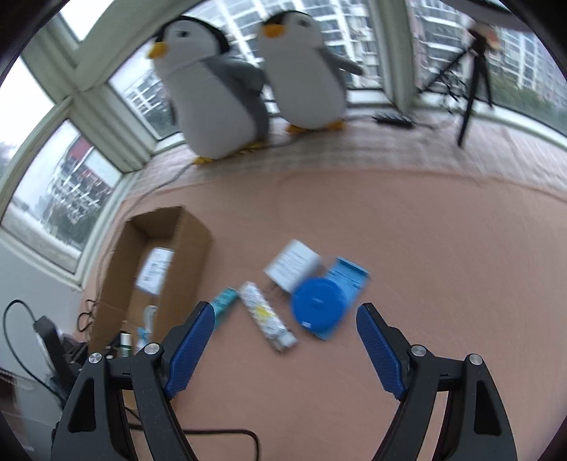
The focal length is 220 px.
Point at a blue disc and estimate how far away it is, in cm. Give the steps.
Location: (319, 301)
Edges: (298, 322), (339, 286)
Apparent size = sqrt((339 - 298)**2 + (322 - 286)**2) = 55 px
Physical size ~ 4.9 cm
Distance = focal length * physical size / apparent size = 220 * 4.9 / 55 = 19.6 cm
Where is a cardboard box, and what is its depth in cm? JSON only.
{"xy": [166, 228], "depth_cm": 30.4}
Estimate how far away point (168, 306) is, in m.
0.21
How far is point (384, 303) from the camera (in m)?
0.19
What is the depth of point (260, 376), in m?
0.19
